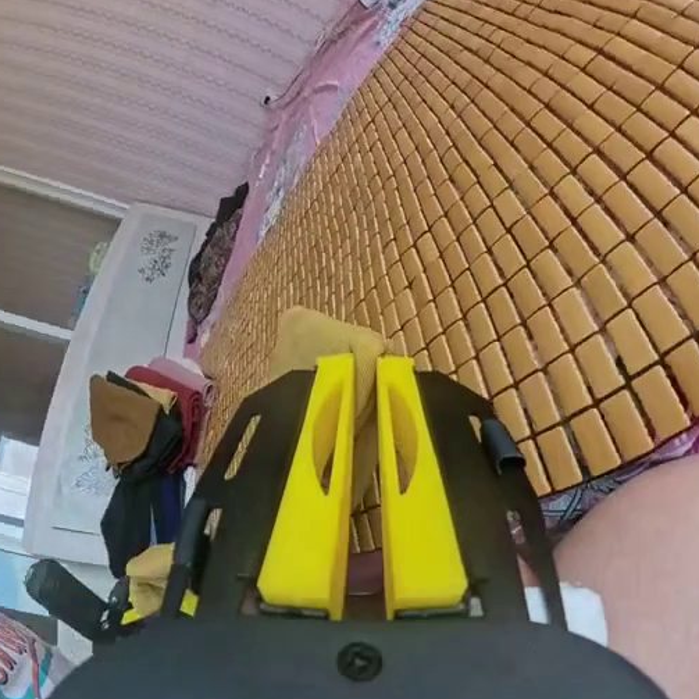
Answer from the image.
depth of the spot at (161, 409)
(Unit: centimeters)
roughly 99.2 centimeters

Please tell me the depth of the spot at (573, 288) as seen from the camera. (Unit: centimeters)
roughly 24.9 centimeters

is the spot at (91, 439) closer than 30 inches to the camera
no

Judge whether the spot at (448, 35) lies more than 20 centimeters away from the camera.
yes

